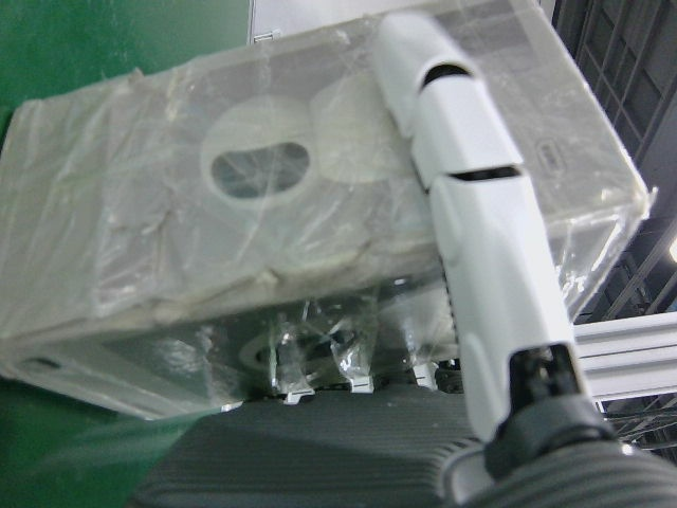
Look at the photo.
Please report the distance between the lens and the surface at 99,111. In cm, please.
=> ~14.5 centimeters
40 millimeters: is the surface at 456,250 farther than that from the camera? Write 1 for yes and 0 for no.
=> 1
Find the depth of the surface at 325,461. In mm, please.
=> ~83 millimeters
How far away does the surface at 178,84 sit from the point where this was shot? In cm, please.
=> ~14.1 centimeters
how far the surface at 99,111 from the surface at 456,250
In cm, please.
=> ~12.0 centimeters
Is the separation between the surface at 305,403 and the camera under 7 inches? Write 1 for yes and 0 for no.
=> 1
